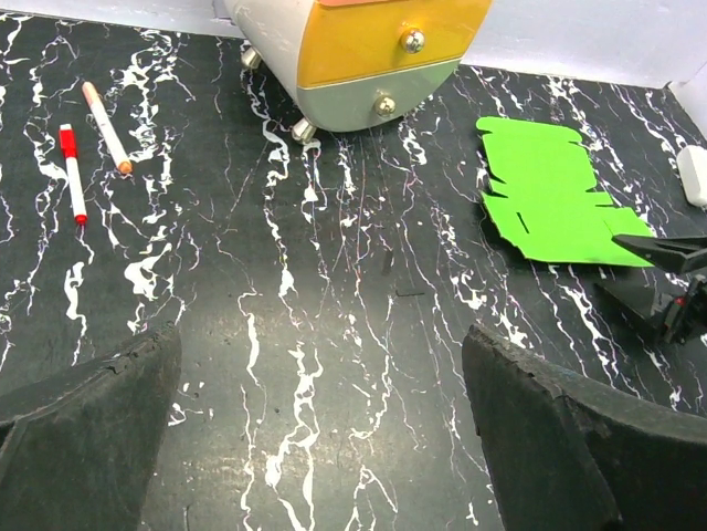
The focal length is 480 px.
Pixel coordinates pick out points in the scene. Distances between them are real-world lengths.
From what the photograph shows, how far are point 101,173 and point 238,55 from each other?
24.2cm

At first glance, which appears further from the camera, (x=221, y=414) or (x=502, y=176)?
(x=502, y=176)

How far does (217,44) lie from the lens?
22.94 inches

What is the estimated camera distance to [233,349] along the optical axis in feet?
1.276

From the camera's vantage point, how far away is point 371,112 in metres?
0.522

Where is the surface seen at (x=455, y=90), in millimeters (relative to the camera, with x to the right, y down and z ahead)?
(141, -243, 671)

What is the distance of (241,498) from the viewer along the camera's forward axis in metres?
0.334

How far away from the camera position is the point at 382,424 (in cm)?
39.2

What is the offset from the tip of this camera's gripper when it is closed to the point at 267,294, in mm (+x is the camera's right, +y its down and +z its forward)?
(-66, 7, 275)

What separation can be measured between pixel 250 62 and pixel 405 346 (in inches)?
14.75

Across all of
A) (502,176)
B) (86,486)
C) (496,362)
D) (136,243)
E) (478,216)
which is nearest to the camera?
(86,486)

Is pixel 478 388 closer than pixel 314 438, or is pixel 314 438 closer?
pixel 478 388

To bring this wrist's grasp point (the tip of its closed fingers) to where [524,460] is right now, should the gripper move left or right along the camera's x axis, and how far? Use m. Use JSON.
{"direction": "right", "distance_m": 0.047}

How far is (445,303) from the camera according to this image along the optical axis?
1.555 feet

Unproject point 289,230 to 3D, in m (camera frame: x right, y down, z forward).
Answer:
(-0.062, -0.034, 0.466)

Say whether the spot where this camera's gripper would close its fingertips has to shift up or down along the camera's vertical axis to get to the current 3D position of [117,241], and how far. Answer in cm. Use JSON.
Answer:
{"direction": "up", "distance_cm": 4.0}

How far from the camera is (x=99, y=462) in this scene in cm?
9.2

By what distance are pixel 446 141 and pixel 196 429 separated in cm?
44.5

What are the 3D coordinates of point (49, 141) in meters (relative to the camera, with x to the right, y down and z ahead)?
(-0.292, -0.119, 0.441)

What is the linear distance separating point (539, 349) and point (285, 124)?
1.186ft

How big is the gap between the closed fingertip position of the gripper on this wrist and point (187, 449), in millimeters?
248

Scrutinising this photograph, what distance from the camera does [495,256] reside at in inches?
20.74

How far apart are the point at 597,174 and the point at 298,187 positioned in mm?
419

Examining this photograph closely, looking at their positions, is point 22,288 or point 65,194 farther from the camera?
point 65,194

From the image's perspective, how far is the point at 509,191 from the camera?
58.6 cm

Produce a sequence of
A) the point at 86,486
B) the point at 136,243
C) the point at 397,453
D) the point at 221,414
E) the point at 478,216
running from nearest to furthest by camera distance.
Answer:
1. the point at 86,486
2. the point at 221,414
3. the point at 397,453
4. the point at 136,243
5. the point at 478,216

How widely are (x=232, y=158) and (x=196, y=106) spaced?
0.270 ft
